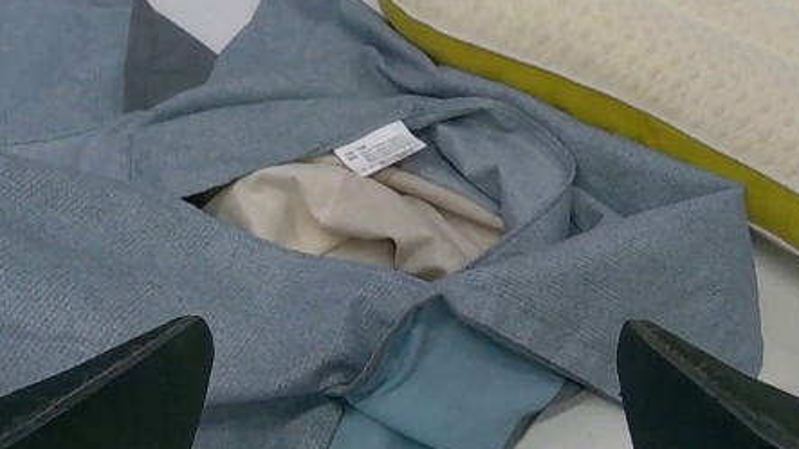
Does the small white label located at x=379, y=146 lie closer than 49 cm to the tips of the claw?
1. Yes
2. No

1.

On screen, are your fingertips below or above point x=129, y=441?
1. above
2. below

1.

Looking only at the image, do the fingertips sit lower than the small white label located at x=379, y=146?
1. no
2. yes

2.

